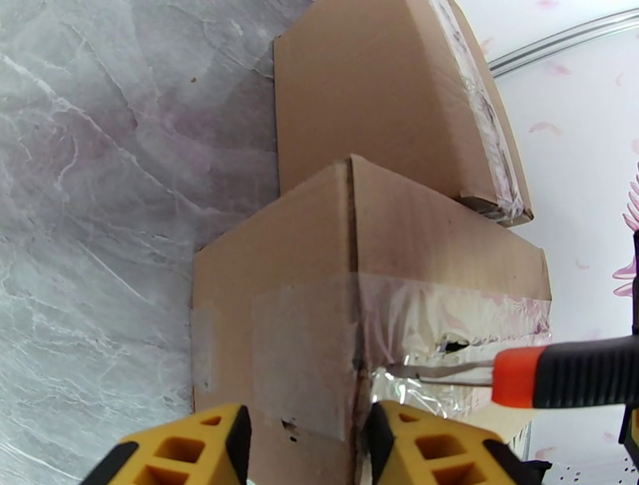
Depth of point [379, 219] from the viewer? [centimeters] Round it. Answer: 10 cm
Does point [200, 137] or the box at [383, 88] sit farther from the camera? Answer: point [200, 137]
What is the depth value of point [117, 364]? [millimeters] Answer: 182 mm
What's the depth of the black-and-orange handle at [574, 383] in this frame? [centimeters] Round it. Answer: 5 cm
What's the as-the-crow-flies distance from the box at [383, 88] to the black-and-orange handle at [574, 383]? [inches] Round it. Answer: 7 in
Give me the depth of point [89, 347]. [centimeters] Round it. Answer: 17 cm
